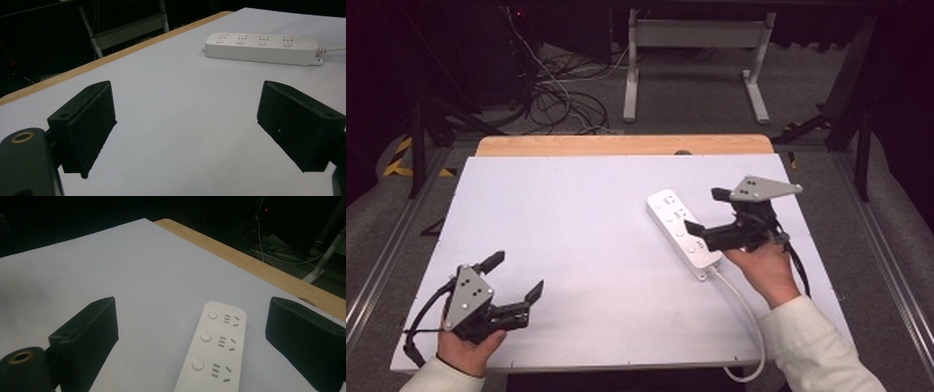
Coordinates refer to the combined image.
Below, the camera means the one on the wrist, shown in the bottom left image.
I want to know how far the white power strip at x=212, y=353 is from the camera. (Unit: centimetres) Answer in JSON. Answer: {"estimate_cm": 22.2}
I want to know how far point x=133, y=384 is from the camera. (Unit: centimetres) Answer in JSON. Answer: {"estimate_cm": 22.4}
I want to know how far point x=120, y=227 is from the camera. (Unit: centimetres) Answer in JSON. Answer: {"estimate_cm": 56.8}
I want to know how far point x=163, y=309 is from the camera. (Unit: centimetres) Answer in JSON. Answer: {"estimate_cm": 31.7}
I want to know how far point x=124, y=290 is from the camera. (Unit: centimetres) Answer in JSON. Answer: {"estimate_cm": 35.1}
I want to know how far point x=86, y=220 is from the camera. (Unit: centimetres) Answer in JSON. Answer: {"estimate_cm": 57.6}
